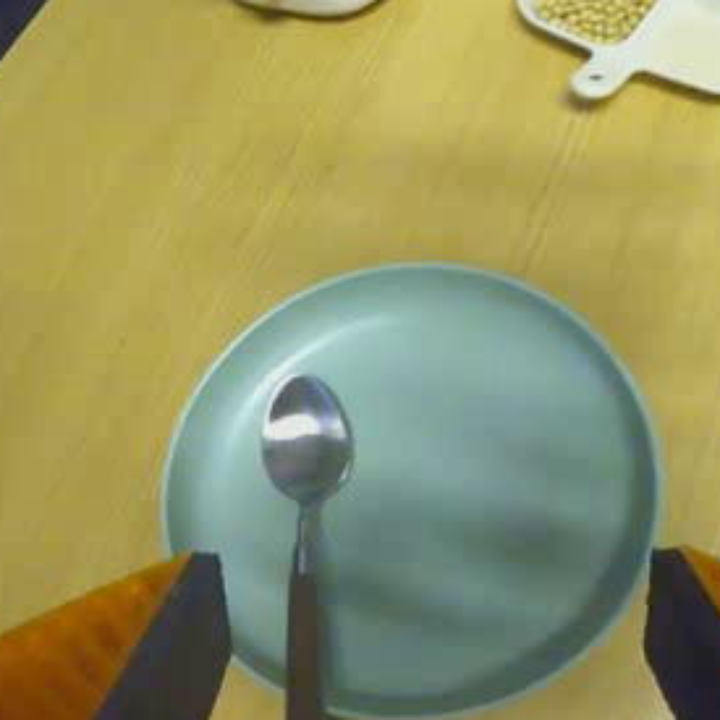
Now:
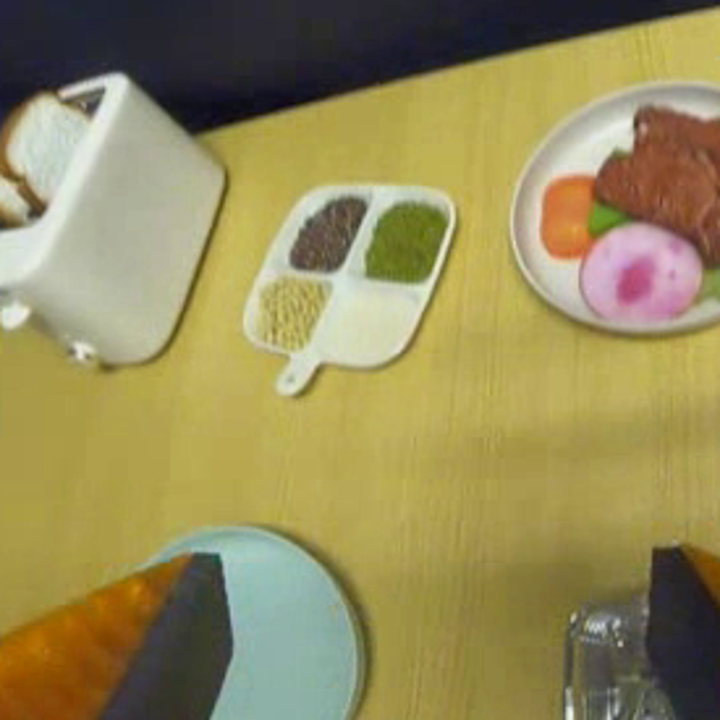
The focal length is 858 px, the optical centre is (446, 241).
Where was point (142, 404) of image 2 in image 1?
[317, 73]
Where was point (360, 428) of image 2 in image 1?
[677, 171]
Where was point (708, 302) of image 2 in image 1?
out of view
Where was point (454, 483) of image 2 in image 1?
out of view
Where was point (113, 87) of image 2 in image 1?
out of view
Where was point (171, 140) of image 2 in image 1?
out of view
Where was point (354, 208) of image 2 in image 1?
out of view
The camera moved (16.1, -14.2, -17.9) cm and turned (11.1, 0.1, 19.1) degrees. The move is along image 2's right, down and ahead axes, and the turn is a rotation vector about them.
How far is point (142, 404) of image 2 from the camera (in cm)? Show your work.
Match in image 1: (317, 73)
Lens distortion: too large to triangulate
Estimated depth ~ 68.1 cm
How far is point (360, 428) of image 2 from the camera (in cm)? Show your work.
Match in image 1: (677, 171)
Lens distortion: too large to triangulate
Estimated depth ~ 57.6 cm
